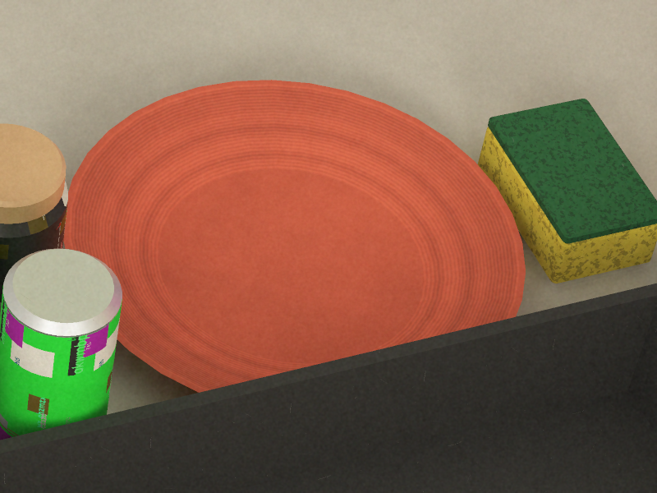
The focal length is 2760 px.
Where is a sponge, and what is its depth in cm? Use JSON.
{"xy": [570, 190], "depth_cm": 145.4}
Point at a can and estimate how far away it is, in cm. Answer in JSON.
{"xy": [57, 340], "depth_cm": 120.9}
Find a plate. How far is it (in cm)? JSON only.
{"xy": [288, 231], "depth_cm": 145.0}
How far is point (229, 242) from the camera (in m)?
1.44
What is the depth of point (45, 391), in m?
1.23
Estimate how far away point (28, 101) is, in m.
1.50
